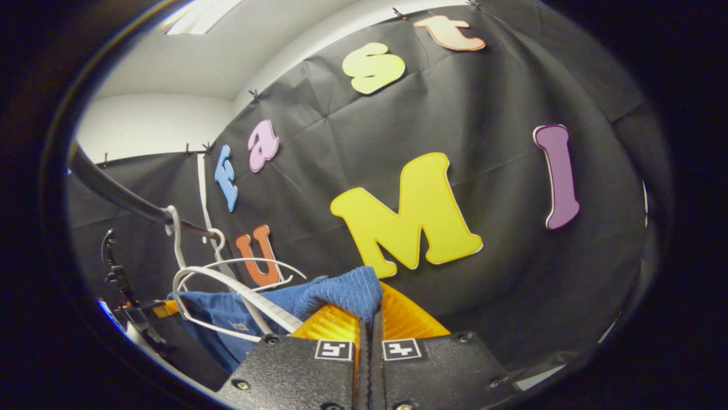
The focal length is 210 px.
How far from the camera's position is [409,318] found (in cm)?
9.1

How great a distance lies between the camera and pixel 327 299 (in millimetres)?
112

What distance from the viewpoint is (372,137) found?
0.561 metres

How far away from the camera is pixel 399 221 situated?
0.512 meters

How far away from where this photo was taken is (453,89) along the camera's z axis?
436 millimetres

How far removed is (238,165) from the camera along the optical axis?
2.828ft

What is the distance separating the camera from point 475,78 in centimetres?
39.6

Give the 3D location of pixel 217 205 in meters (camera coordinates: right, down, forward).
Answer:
(-0.863, 0.004, 0.963)

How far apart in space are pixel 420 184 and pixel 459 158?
0.123m

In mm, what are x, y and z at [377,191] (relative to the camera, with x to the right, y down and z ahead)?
(37, -42, 547)

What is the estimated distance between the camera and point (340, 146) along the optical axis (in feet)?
2.015

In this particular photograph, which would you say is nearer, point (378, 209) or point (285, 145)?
point (378, 209)

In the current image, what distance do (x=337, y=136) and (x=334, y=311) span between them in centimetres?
61.5

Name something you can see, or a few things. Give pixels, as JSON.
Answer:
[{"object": "white hanger", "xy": [239, 289]}, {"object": "clip", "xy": [113, 268]}]

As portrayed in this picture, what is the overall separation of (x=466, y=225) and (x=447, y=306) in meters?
0.267

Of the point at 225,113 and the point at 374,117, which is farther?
the point at 225,113

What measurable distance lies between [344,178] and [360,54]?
553 millimetres
